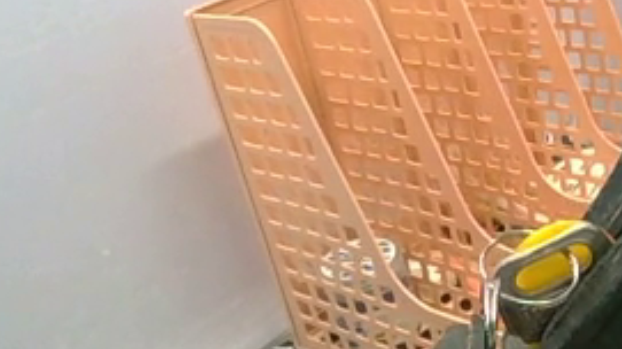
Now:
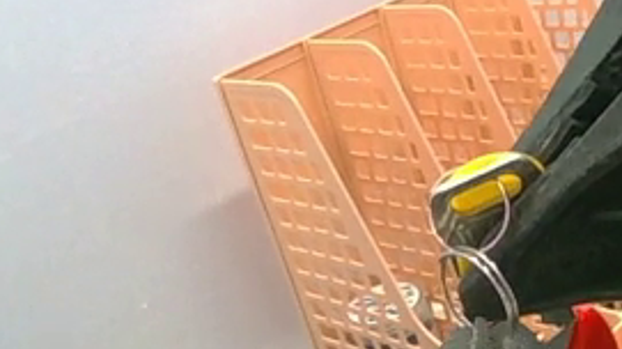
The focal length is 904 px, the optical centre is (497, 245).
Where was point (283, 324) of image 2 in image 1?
[252, 278]
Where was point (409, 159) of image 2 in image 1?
[390, 107]
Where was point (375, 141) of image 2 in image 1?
[355, 87]
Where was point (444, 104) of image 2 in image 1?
[428, 52]
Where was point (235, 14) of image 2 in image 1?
out of view
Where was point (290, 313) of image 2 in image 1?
[259, 266]
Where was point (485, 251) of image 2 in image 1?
moved
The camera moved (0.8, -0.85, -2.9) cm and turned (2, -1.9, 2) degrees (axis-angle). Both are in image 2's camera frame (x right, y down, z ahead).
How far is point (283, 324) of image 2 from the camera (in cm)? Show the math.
Same point in image 1: (252, 278)
Lens distortion: small
Without the rotation = (252, 278) rotated by (-2, 1.9, -2) degrees = (285, 317)
Parallax in y = 317 − 324 = -7 px, too small to triangulate
Estimated depth ≈ 76.7 cm
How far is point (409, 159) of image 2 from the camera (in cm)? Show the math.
Same point in image 1: (390, 107)
Lens distortion: small
Without the rotation = (390, 107) rotated by (-2, 1.9, -2) degrees = (417, 143)
Parallax in y = 143 − 159 = -16 px
Pixels from centre = 143 − 245 = -102 px
Depth = (focal length × move down − pixels from centre × move ahead) / parallax = (904 × (-0.85) − (-102) × (-2.9)) / (-16) = (-768.4 − 295.8) / (-16) = -1064.2 / (-16) = 66.5 cm
